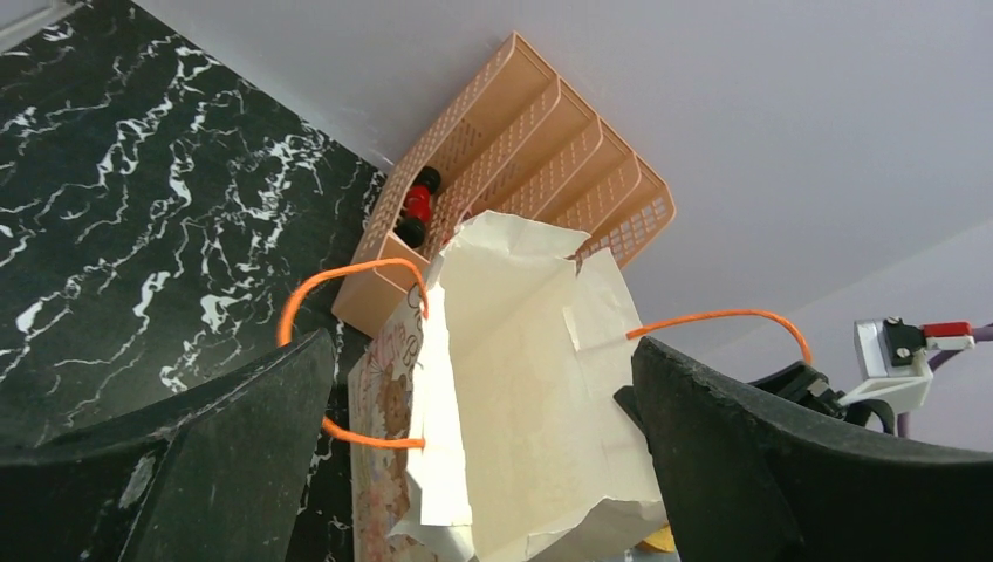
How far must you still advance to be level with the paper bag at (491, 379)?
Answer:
13.0cm more.
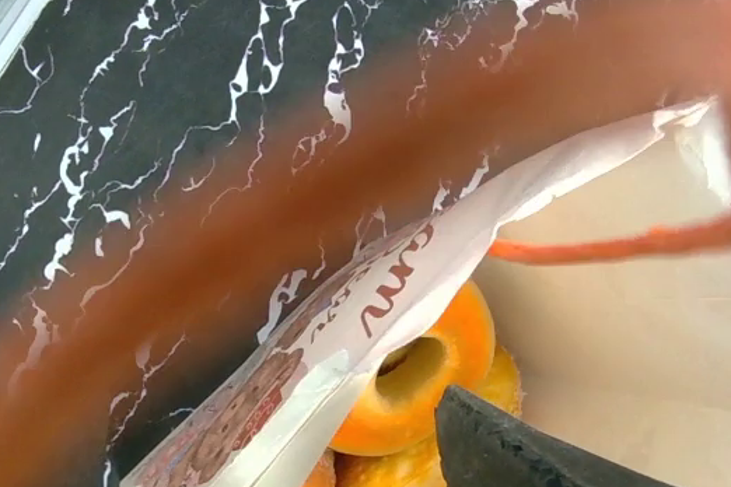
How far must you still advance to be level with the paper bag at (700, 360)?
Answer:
3.8cm more.
